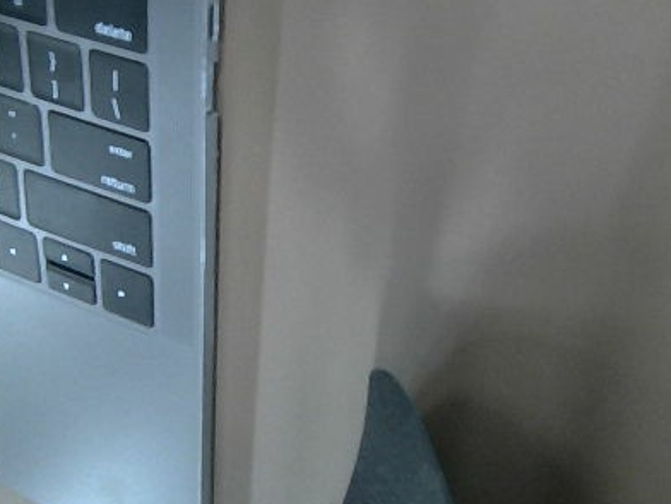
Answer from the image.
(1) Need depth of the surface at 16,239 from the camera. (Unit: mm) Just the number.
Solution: 224
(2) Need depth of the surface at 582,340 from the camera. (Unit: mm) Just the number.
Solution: 165
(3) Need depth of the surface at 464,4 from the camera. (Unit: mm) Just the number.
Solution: 145
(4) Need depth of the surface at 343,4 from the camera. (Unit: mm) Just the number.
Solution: 157
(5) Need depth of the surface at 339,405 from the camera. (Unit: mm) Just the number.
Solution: 206
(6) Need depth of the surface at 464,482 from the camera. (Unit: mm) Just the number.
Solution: 197
